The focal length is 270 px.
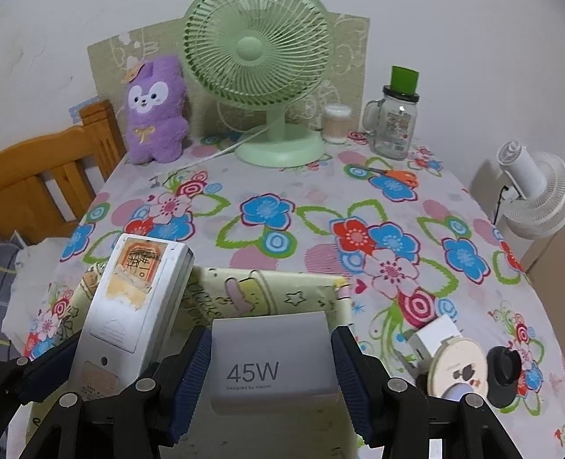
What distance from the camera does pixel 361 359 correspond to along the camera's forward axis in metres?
0.087

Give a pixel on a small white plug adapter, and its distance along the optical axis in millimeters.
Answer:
[435,336], 209 millimeters

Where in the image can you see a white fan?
(536, 195)

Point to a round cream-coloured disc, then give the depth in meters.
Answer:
(457, 369), 0.181 meters

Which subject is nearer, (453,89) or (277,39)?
(277,39)

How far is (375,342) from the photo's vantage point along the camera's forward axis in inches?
9.18

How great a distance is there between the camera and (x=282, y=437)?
165 millimetres

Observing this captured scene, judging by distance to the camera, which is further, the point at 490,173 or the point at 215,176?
the point at 490,173

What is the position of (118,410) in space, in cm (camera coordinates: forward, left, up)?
(5.4, 4.7, -5.0)

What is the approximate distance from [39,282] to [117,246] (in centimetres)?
40.5

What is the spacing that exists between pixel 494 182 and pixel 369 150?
0.572m

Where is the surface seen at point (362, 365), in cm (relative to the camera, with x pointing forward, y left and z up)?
(8.4, -2.9, -4.7)

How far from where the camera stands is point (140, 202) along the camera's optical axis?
1.300 feet

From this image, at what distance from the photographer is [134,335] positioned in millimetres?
104

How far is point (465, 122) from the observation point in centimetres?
58.4

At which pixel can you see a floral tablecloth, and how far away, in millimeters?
[318,208], 379 millimeters

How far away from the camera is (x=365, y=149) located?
0.529m

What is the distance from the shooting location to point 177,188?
421 millimetres

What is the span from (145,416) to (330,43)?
403mm

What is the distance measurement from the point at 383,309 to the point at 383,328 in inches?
0.88
